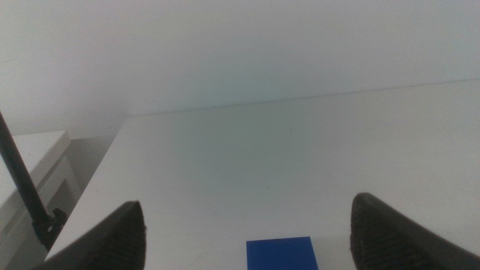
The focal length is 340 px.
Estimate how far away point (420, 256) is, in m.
0.08
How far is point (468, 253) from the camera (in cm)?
7.7
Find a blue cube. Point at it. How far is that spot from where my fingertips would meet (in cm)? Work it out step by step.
Where the fingertips would meet: at (250, 223), depth ≈ 11.9 cm
Blue cube: at (281, 253), depth ≈ 25.5 cm
Forward = object depth - fingertip depth = 25.5 - 11.9 = 13.6 cm
Right of the fingertips ≈ 2.7 cm
Down from the fingertips ≈ 5.8 cm
Straight-line distance = sqrt(forward^2 + right^2 + down^2) = sqrt(13.6^2 + 2.7^2 + 5.8^2) = 15.0 cm
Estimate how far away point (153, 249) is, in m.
0.34
